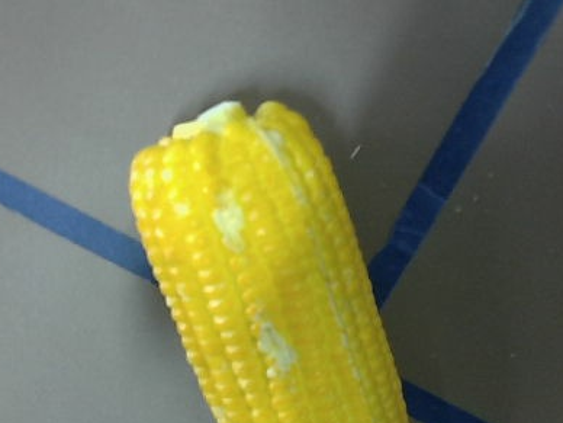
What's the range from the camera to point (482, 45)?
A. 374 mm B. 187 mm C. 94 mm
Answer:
B.
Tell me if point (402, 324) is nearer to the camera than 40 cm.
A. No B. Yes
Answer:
B.
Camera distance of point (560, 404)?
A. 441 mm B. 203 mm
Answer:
B.
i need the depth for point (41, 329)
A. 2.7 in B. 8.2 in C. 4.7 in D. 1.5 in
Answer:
B.
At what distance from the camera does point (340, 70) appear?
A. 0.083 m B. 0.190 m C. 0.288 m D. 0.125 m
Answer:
B.
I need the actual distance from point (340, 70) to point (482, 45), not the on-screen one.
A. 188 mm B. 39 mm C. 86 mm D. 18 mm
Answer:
B.
